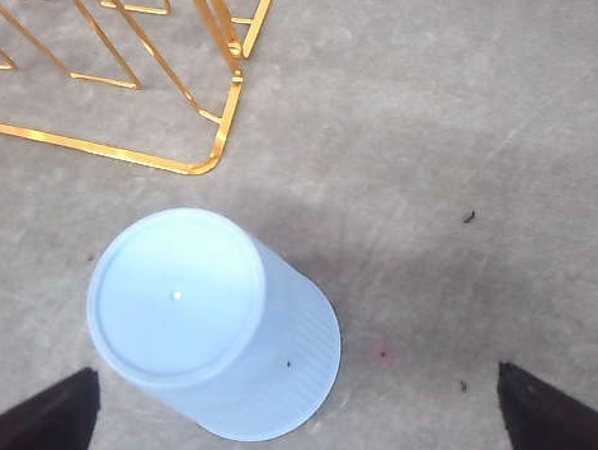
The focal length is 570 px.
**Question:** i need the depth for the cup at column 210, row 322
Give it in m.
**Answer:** Measured from the camera, the cup at column 210, row 322 is 0.170 m away.

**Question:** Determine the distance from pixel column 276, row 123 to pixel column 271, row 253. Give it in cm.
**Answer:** From pixel column 276, row 123 to pixel column 271, row 253 it is 13.7 cm.

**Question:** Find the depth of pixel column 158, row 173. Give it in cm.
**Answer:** Pixel column 158, row 173 appears at a camera distance of 31.4 cm.

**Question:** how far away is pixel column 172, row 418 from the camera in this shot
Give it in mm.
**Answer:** Pixel column 172, row 418 is at a depth of 267 mm.

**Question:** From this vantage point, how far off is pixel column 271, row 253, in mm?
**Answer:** Looking through the camera, pixel column 271, row 253 is about 193 mm away.

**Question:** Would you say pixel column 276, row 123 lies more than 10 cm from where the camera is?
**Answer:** Yes

